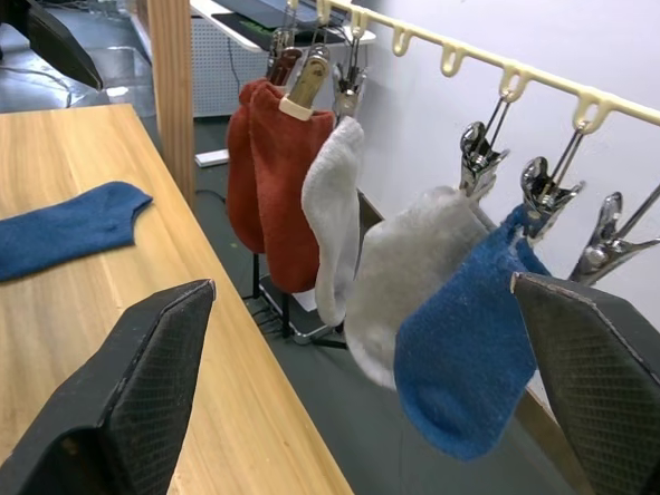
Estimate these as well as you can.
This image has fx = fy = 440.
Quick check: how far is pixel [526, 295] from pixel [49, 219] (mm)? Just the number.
458
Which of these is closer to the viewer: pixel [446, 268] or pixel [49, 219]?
pixel [446, 268]
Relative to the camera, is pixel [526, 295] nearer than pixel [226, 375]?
yes
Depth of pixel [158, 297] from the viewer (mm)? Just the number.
88
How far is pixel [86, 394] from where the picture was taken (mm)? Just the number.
62
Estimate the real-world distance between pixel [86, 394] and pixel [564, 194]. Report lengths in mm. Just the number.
250
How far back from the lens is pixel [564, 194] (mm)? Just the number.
242
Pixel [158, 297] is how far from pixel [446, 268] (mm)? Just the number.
247
